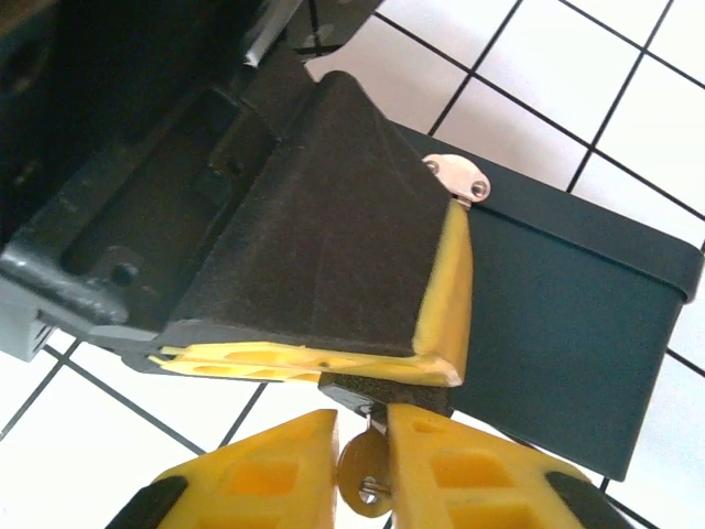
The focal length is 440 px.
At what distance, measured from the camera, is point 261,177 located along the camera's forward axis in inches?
2.75

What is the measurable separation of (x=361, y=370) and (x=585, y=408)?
0.282ft

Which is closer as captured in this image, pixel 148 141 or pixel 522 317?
pixel 148 141

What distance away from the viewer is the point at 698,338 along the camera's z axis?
28.0 centimetres

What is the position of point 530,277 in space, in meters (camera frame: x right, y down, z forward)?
(0.055, 0.002, 0.134)

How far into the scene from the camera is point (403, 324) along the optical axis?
0.070m

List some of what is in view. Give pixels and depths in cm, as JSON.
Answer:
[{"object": "dark blue box", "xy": [562, 320], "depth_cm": 13.3}, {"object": "key", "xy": [364, 485], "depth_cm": 8.8}, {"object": "padlock", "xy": [380, 392], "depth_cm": 9.1}]

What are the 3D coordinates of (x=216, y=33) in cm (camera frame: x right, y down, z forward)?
(-1.9, -3.4, 6.2)

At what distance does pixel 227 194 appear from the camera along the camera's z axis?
67mm

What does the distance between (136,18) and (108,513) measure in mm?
257

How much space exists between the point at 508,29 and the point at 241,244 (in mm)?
338

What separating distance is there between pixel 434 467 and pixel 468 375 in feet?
0.215

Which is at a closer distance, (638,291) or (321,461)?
(321,461)

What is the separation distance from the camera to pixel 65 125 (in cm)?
5.3

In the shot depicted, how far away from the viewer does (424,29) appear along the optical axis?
12.25 inches

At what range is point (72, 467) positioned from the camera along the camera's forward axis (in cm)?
22.7

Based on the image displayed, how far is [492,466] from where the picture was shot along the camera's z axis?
0.226 ft

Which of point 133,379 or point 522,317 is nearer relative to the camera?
point 522,317
